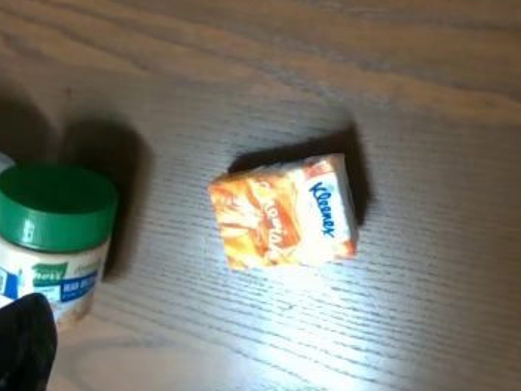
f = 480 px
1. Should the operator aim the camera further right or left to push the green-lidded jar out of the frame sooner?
right
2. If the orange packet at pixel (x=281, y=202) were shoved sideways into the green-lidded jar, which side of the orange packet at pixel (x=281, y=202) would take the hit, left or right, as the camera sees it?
left
